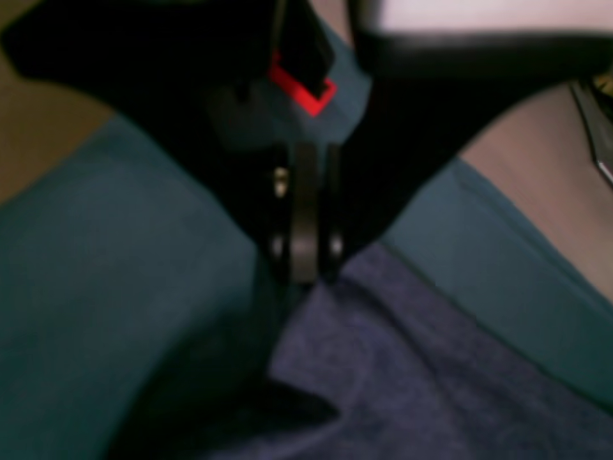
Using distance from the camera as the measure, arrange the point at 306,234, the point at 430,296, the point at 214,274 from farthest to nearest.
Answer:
the point at 430,296
the point at 214,274
the point at 306,234

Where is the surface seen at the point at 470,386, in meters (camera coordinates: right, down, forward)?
(0.086, 0.082, 0.177)

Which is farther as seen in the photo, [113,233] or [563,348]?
[563,348]

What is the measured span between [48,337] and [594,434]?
30.7 cm

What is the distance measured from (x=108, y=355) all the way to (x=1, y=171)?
0.067m

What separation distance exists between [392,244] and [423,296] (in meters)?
0.034

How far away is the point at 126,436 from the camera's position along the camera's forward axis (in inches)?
3.84

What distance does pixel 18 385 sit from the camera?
0.090 metres

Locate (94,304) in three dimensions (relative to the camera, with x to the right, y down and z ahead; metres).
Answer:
(-0.065, 0.023, 0.107)

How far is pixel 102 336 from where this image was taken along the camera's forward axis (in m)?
0.104

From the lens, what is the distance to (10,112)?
0.388ft

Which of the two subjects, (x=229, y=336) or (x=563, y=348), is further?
(x=563, y=348)

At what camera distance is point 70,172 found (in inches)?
4.68

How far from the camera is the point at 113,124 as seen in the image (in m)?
0.135

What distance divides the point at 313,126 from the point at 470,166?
0.189 metres

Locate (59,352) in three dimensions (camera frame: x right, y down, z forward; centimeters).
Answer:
(-6.9, 3.4, 9.8)

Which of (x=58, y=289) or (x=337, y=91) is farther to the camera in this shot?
(x=337, y=91)

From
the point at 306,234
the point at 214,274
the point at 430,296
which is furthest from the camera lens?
the point at 430,296

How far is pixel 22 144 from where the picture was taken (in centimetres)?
11.6

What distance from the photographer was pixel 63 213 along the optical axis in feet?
0.368

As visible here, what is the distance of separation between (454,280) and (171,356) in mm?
175

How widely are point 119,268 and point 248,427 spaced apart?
0.067m

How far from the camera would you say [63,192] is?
0.377 ft
